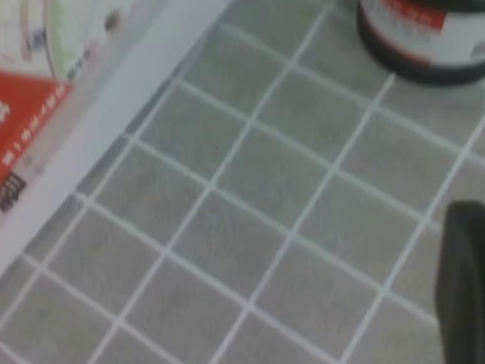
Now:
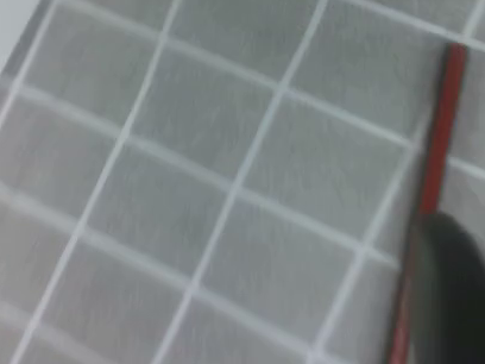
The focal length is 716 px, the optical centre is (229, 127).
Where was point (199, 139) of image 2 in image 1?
[268, 196]
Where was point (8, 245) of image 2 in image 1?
[111, 255]
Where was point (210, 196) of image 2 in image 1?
[271, 238]
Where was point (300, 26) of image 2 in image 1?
[350, 128]
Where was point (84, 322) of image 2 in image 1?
[162, 320]
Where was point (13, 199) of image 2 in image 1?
[120, 221]
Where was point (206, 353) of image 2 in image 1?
[254, 354]
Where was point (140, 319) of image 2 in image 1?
[206, 322]
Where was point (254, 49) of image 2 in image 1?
[316, 138]
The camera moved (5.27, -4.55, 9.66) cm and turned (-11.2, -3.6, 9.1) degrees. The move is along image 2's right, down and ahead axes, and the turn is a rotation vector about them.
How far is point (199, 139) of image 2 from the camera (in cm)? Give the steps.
Match in image 1: (268, 196)
Lens distortion: small
Corrected for the turn = (268, 196) rotated by (11.2, 3.6, -9.1) degrees = (313, 45)
Shift in x = 313 - 199 = 114 px
Pixels from centre = 313 - 229 = 84 px
Depth = (focal length × move right - pixels from centre × move ahead) / shift = (716 × 5.27 - 84 × 9.66) / 114 = (3773.32 - 811.44) / 114 = 2961.88 / 114 = 26.0 cm
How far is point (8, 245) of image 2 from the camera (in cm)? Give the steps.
Match in image 1: (111, 255)
Lens distortion: small
Corrected for the turn = (111, 255) rotated by (11.2, 3.6, -9.1) degrees = (169, 127)
Shift in x = 169 - 8 = 161 px
Pixels from centre = 169 - 229 = -60 px
Depth = (focal length × move right - pixels from centre × move ahead) / shift = (716 × 5.27 - (-60) × 9.66) / 161 = (3773.32 - (-579.6)) / 161 = 4352.92 / 161 = 27.0 cm
